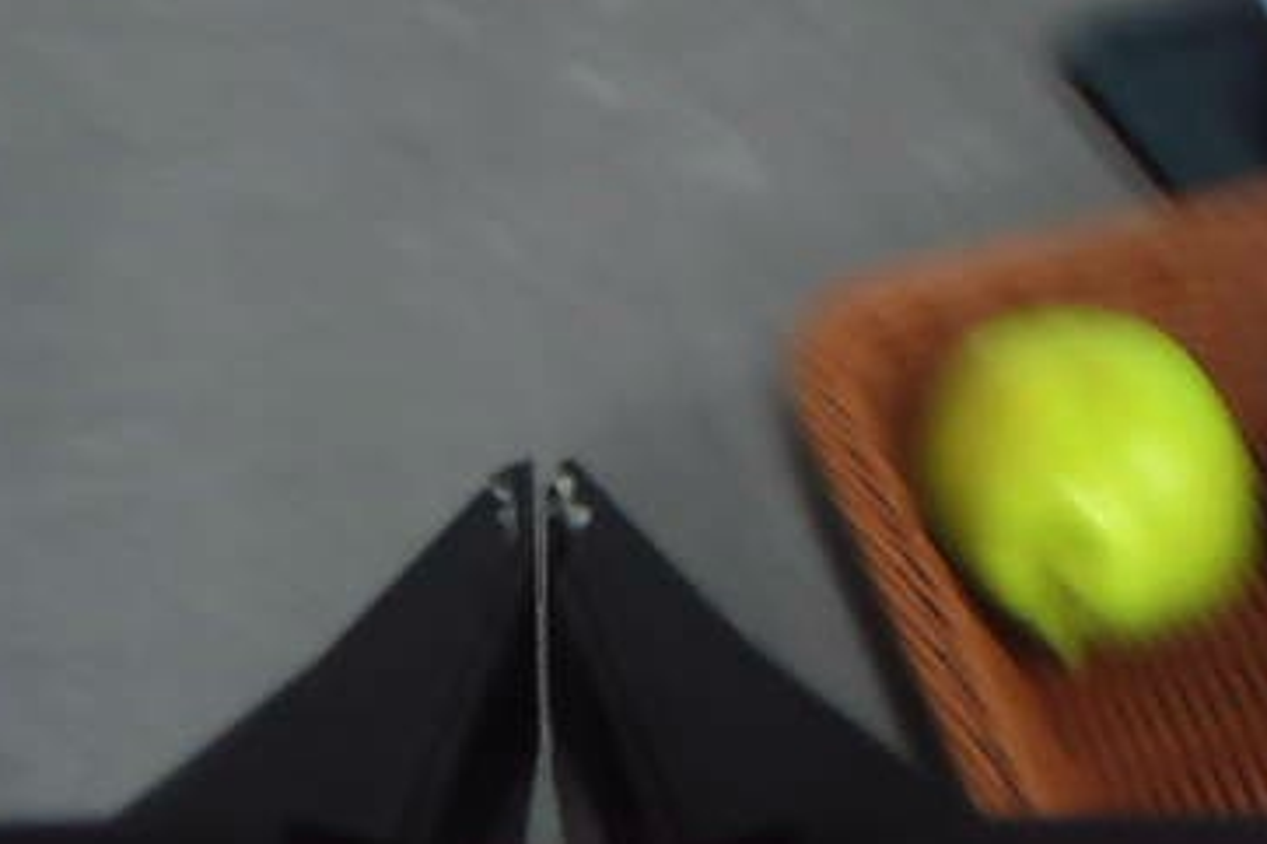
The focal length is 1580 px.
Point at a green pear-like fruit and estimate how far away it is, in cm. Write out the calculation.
Location: (1086, 471)
Edges: (1005, 317), (1161, 631)
Span in the image = sqrt((1161 - 1005)^2 + (631 - 317)^2) = 351 px
Real span ≈ 8.0 cm
Depth = focal length * real span / span in the image = 1580 * 8.0 / 351 = 36.0 cm
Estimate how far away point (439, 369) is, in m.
0.512
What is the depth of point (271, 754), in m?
0.084
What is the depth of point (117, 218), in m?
0.601
